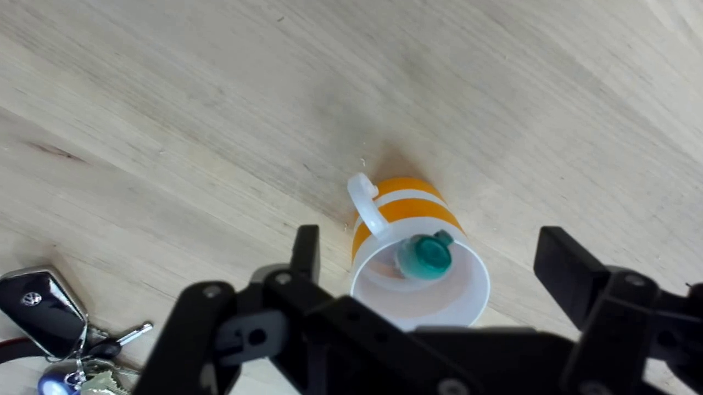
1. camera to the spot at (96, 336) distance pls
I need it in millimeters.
Roughly 322 millimeters.
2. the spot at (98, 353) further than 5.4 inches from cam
Yes.
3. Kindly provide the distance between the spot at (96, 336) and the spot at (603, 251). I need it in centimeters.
roughly 39.8 centimeters
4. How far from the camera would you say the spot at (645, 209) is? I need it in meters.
Estimated at 0.287 meters.
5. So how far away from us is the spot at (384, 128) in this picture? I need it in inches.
About 10.1 inches from the camera.
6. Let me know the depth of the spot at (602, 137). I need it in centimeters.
Close to 26.3 centimeters.
